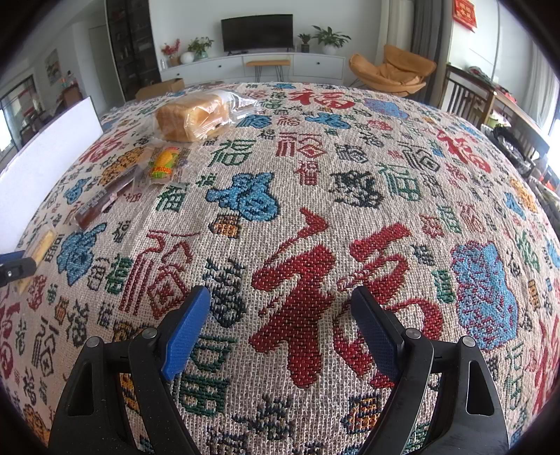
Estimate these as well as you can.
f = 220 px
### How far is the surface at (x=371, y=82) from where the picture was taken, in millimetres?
That's 1302 mm.

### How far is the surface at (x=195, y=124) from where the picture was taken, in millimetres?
That's 203 mm.

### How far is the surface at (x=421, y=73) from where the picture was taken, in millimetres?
That's 1270 mm.

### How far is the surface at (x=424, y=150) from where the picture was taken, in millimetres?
That's 221 mm.

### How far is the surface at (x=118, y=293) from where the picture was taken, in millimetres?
That's 115 mm.

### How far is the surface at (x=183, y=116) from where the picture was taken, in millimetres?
That's 199 mm.

